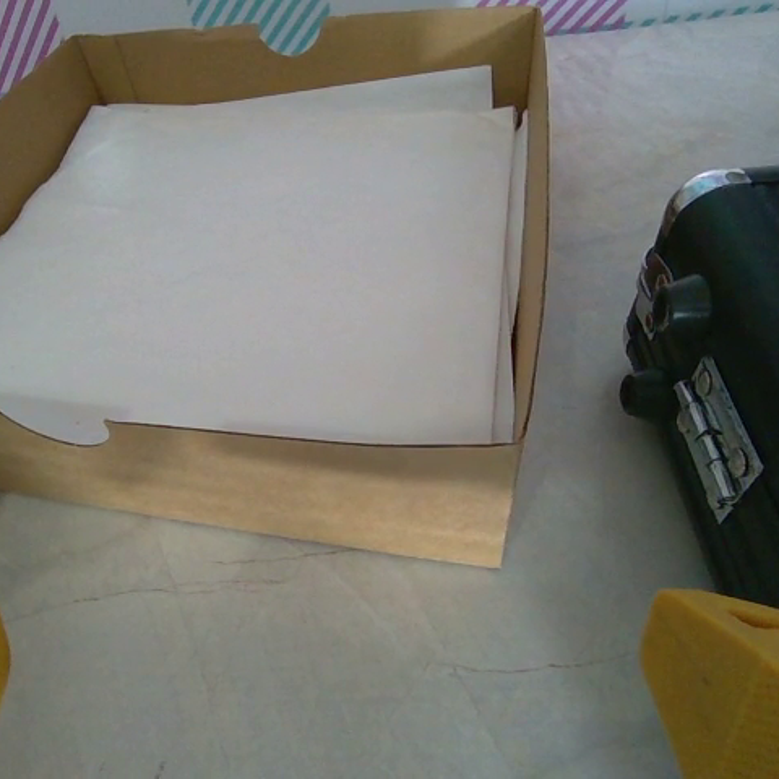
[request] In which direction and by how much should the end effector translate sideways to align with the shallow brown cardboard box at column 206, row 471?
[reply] Close to 2.7 cm to the left.
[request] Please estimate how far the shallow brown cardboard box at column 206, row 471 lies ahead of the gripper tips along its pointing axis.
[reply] That'd be 6.1 cm.
